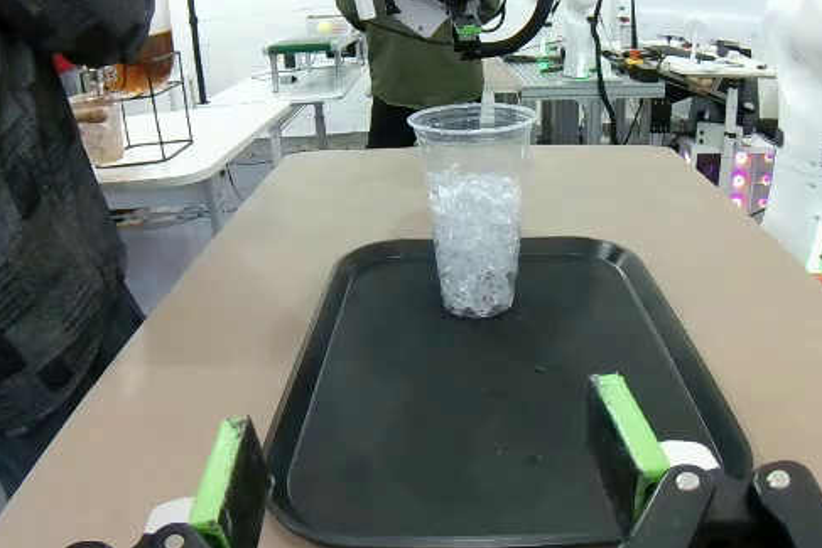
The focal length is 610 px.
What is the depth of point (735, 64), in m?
2.21
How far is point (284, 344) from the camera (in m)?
0.44
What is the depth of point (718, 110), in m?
2.54
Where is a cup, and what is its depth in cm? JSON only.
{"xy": [476, 213], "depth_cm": 41.4}
